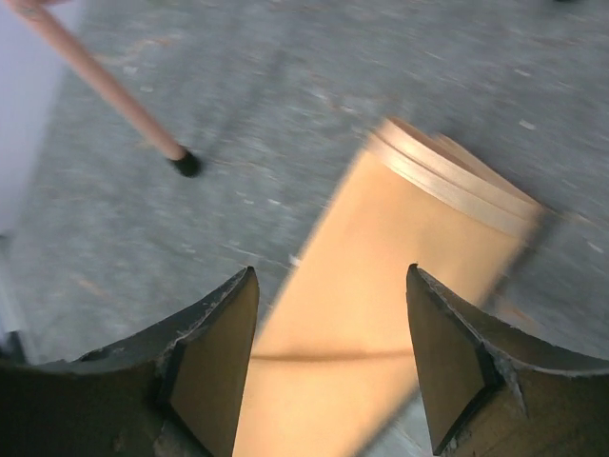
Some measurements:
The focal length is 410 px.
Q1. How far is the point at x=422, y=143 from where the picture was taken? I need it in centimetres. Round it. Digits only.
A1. 17

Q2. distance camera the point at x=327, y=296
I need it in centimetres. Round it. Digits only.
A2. 21

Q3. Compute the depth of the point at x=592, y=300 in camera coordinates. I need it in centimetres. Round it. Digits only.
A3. 16

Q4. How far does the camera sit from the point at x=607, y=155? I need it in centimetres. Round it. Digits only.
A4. 16

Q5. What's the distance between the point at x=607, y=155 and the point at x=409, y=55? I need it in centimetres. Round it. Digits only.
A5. 12

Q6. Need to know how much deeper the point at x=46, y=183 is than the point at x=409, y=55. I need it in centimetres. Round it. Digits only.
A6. 35

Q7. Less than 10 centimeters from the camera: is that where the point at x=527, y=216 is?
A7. No

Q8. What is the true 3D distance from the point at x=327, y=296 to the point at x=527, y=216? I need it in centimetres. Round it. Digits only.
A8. 10

